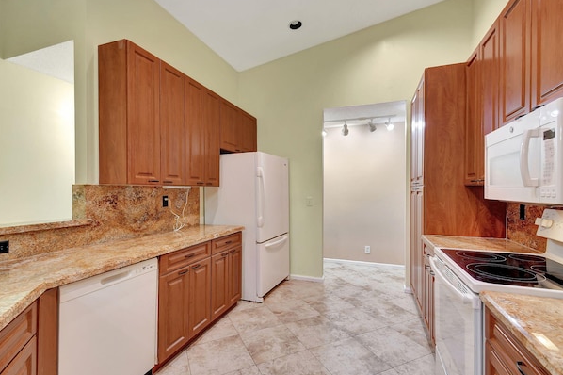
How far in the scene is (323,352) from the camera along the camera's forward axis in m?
2.13

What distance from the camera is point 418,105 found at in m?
2.73

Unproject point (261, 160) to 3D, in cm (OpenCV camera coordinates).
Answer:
(-24, -32, 303)

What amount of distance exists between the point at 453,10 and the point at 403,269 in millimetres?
3678

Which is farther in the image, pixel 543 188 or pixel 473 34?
pixel 473 34

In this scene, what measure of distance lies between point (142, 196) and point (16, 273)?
3.84ft

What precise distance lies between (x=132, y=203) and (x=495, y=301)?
8.49 ft

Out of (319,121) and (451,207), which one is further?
(319,121)

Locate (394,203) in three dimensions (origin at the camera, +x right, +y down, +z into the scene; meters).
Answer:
(1.95, 0.29, 4.43)

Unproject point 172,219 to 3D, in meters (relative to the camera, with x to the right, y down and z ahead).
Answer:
(-1.20, 0.35, 2.80)

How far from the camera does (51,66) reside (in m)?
2.45

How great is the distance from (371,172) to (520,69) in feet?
10.2

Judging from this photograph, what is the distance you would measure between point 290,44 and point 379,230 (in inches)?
131

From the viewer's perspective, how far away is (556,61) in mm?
1192

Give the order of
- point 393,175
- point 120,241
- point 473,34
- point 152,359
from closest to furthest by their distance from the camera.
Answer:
point 152,359
point 120,241
point 473,34
point 393,175

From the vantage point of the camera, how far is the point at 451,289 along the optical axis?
1.37m

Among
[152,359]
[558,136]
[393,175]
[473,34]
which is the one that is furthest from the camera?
[393,175]

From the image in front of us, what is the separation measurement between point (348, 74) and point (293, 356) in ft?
11.3

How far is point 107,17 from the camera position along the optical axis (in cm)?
209

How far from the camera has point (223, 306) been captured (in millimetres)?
2647

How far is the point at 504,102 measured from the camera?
167cm

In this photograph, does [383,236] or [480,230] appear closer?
[480,230]

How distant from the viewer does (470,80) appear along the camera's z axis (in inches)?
89.1
